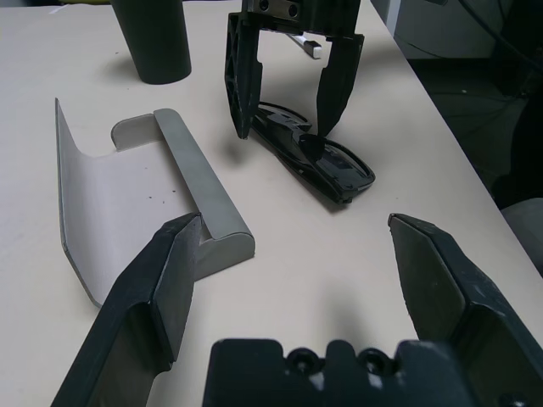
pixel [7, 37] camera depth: 52.2 centimetres.
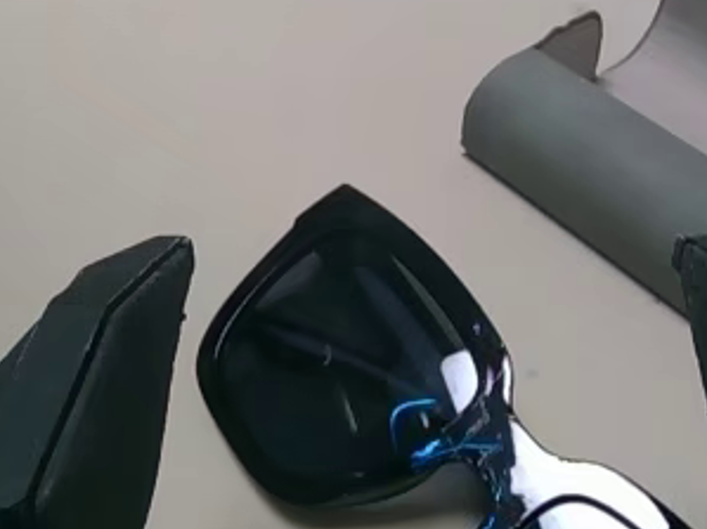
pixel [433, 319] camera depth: 17.9 centimetres.
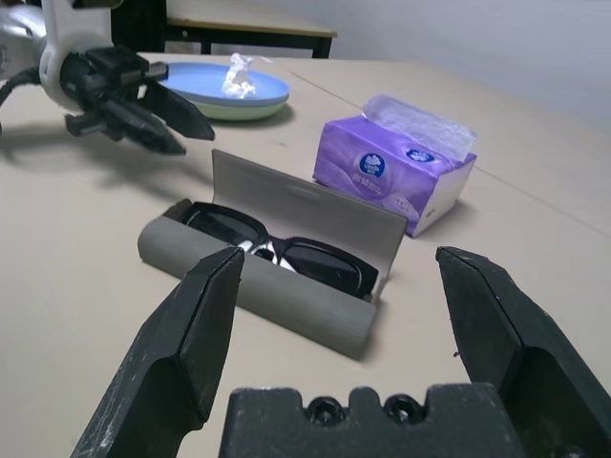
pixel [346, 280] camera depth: 23.4 centimetres.
